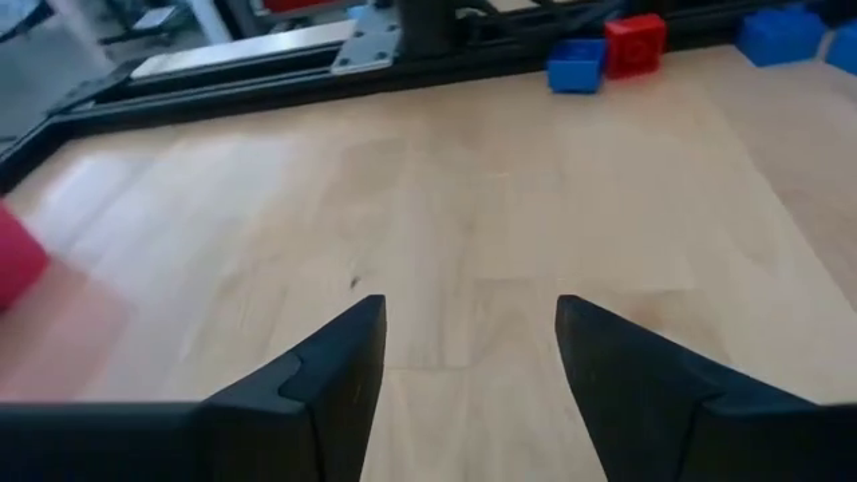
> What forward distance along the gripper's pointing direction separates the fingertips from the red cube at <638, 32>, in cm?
roughly 20.3 cm
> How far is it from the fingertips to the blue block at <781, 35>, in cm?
roughly 28.6 cm
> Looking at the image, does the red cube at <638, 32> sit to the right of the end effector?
yes
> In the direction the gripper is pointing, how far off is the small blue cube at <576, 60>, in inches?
roughly 8.0 in
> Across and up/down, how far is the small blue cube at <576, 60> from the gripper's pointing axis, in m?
right by 0.081 m and up by 0.072 m
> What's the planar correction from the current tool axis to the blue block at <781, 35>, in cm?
right by 19.8 cm and up by 8.6 cm
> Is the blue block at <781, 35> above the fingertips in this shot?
yes
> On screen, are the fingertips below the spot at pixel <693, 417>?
no
